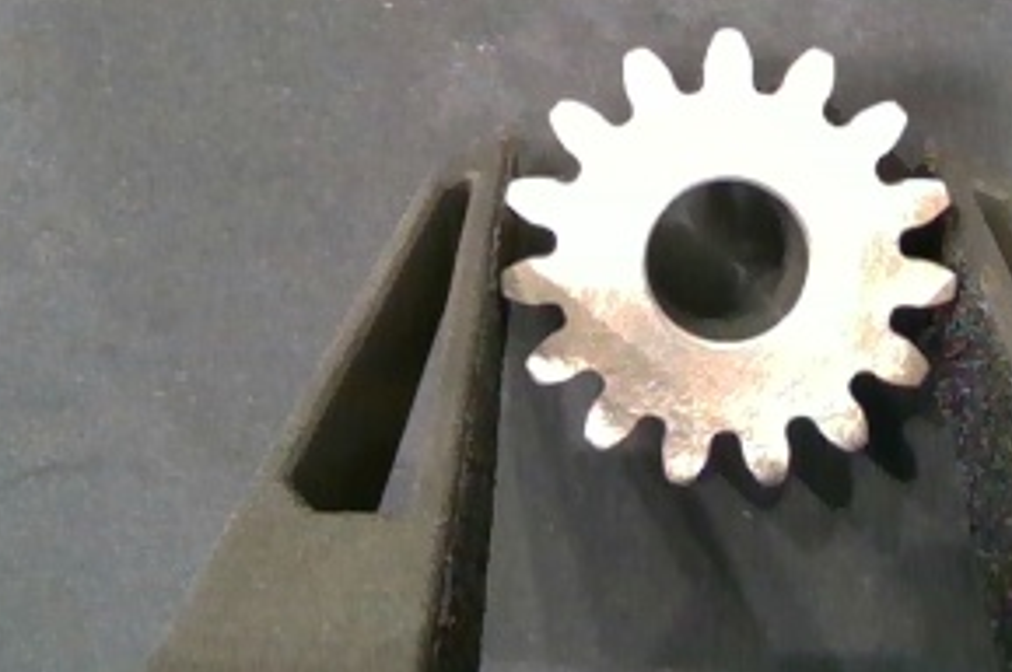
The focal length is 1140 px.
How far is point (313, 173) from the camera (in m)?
0.133
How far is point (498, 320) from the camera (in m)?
0.111
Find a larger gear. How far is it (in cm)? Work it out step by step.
Position in the image: (712, 372)
Edges: (724, 430), (739, 35)
Size in the image = √((739 − 724)² + (430 − 35)²) = 395 px
Real size ≈ 3.8 cm
Depth = focal length × real size ÷ size in the image = 1140 × 3.8 ÷ 395 = 11.0 cm
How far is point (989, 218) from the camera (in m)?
0.112
